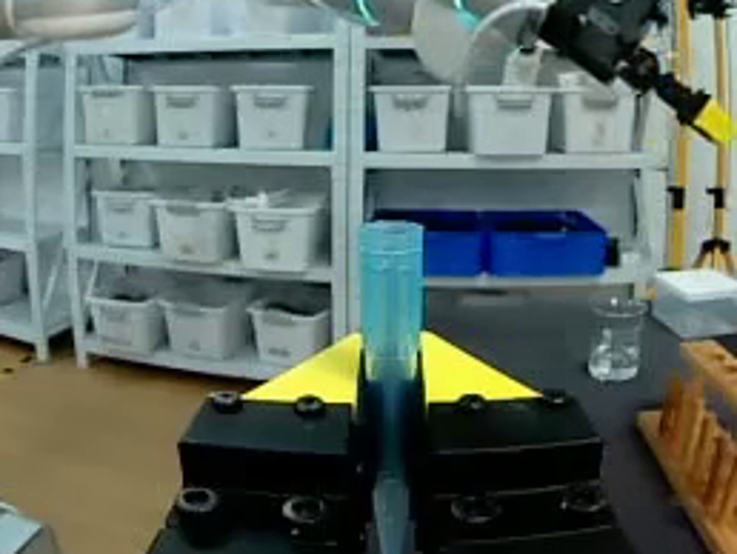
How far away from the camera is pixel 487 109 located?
1919 mm

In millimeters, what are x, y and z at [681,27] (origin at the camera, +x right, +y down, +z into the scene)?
(1061, -788, 1701)

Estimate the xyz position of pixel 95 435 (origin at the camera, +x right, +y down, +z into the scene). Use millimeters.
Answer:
(-937, 603, 1923)

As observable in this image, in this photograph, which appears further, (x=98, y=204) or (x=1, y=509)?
(x=98, y=204)

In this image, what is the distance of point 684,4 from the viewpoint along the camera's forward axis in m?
1.696

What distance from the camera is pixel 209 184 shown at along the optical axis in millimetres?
2657

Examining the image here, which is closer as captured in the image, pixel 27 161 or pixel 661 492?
pixel 661 492

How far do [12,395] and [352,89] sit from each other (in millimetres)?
1803

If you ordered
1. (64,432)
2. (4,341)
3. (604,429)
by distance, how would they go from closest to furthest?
1. (604,429)
2. (64,432)
3. (4,341)

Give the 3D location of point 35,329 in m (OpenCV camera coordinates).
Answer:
(-1.493, 0.321, 2.452)

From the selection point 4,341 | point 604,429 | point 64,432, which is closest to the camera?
point 604,429

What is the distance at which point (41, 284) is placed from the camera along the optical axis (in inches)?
100.92

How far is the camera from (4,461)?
5.409 feet

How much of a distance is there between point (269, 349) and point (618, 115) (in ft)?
5.085

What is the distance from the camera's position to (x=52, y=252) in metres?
2.583

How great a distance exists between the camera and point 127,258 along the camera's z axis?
7.514 feet

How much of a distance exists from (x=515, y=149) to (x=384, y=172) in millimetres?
779

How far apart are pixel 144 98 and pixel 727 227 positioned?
259.2 cm

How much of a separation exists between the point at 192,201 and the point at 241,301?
45.8 centimetres

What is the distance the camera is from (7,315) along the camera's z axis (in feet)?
8.478

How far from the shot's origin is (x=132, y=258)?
7.502 ft

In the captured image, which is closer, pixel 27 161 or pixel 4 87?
pixel 27 161

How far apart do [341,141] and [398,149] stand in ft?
0.673
